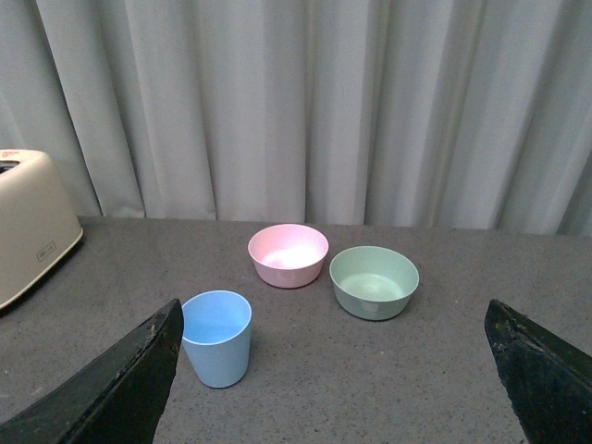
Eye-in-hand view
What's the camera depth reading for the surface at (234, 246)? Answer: Depth: 638 millimeters.
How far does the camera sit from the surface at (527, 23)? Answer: About 529 millimeters.
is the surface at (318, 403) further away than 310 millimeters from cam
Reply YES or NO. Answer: YES.
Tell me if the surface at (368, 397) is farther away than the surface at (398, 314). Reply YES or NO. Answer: NO.
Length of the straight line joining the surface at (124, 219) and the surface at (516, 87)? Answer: Around 726 millimeters, point to point.
